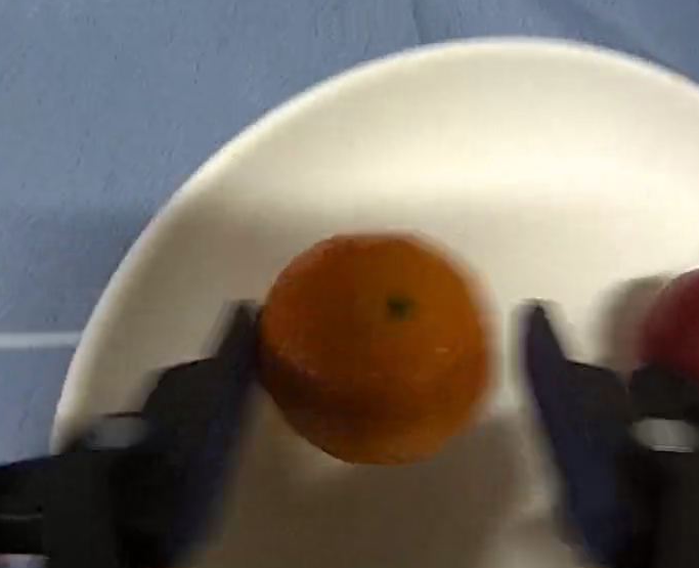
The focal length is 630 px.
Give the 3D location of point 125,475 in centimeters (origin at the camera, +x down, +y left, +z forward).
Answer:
(2.7, 3.0, 8.0)

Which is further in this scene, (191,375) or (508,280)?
(508,280)

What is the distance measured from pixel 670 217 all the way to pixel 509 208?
0.189 feet

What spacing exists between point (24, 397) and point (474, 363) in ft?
0.358

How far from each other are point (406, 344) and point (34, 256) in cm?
10.5

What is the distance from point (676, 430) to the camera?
0.081m

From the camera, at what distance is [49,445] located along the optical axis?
0.140 m

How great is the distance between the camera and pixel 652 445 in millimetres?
79

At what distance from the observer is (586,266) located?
175 mm

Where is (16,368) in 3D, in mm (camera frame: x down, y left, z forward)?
(25, 84, 144)

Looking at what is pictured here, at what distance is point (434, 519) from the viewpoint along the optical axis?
153 millimetres

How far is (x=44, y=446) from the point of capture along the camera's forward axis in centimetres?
14.0

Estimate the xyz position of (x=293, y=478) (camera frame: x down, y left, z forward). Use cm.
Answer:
(4.8, 1.4, 14.9)

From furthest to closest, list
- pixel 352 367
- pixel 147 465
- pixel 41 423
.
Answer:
pixel 41 423, pixel 352 367, pixel 147 465

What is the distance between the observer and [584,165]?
0.577ft

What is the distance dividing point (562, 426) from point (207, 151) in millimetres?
122

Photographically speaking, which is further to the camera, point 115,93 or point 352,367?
point 115,93

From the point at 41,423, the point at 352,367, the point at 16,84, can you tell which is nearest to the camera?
the point at 352,367

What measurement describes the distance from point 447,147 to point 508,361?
0.060 m

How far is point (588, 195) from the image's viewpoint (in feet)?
0.581

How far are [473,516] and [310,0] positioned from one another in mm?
164

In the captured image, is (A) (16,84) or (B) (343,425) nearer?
(B) (343,425)

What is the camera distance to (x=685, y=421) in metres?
0.083
